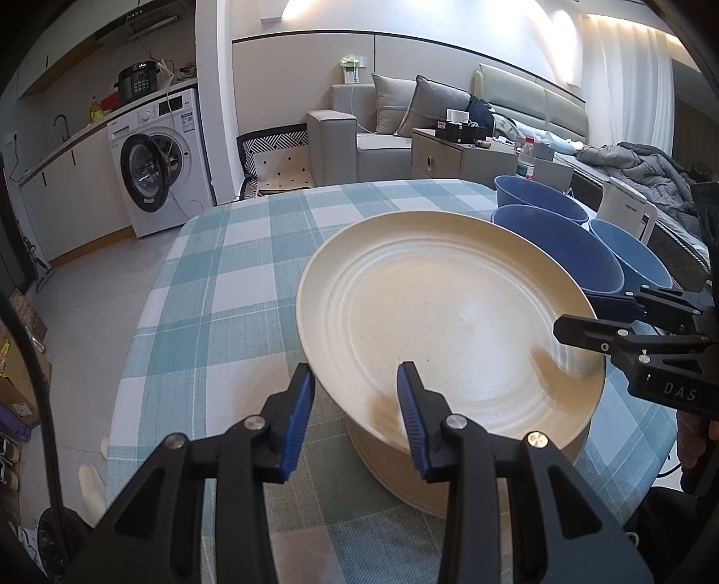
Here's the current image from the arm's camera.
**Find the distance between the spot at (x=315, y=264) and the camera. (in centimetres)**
16.7 cm

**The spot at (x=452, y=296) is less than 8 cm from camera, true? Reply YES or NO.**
NO

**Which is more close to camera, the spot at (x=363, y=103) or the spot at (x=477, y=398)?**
the spot at (x=477, y=398)

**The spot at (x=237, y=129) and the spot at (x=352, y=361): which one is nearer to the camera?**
the spot at (x=352, y=361)

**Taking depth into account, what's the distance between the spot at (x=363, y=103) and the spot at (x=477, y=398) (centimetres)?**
205.2 cm

